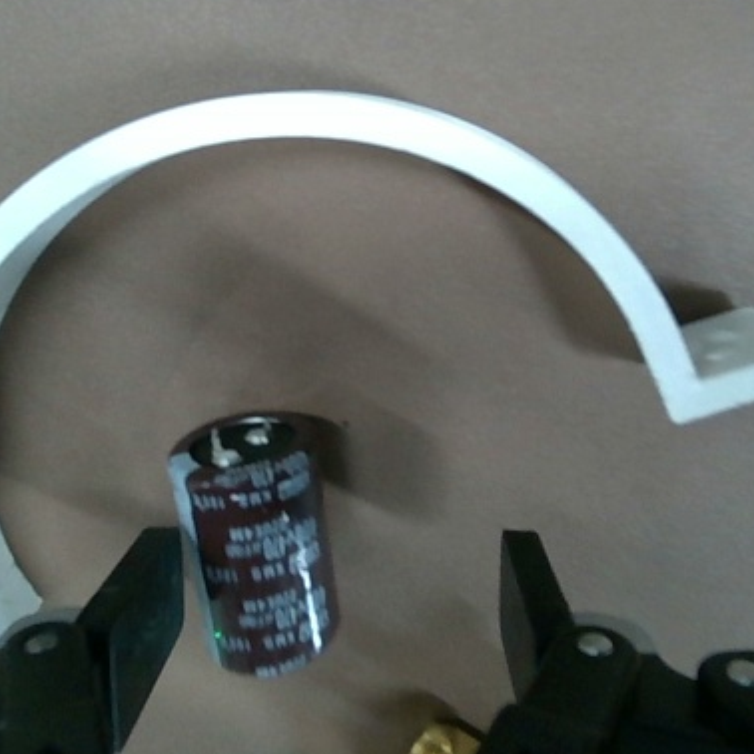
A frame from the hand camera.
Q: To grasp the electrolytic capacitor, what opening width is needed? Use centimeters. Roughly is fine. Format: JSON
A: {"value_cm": 3}
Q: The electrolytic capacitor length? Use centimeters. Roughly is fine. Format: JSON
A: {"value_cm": 5}
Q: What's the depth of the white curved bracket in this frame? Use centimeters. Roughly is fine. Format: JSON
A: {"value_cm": 13}
